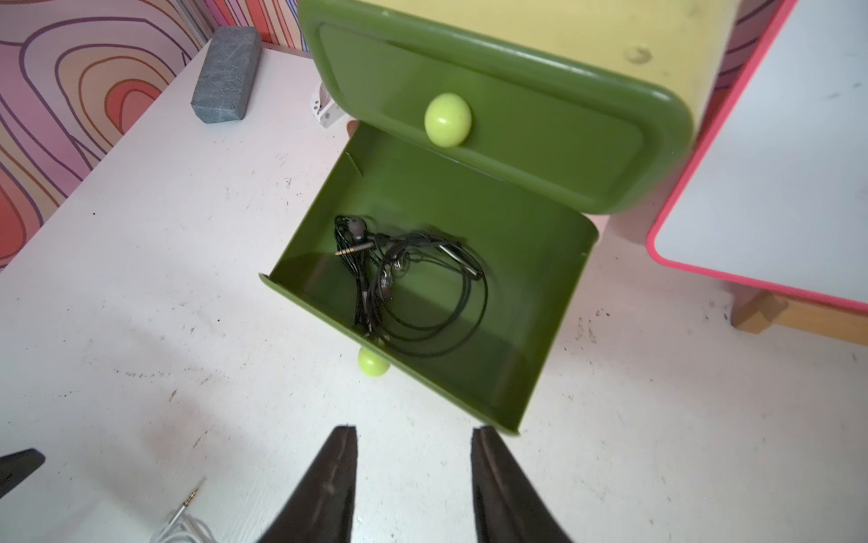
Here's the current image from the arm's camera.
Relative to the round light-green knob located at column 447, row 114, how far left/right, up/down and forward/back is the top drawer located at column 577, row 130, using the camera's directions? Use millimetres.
Right 56mm; down 14mm; back 16mm.
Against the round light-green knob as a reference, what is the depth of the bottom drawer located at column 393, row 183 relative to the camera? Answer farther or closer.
Farther.
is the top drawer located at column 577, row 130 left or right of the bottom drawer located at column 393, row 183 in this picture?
Right.
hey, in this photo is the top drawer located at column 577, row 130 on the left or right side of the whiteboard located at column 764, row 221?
Left.
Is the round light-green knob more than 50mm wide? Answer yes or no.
No.
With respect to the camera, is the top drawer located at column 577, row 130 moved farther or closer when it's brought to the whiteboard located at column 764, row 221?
Farther.
